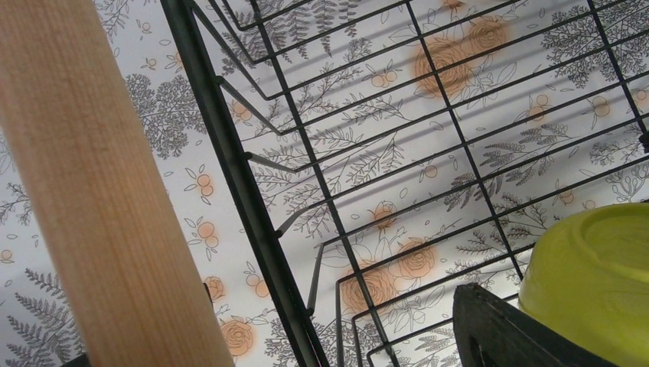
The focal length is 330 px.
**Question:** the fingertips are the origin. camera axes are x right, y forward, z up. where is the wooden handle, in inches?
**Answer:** (-1.2, -1.8, 0.6)

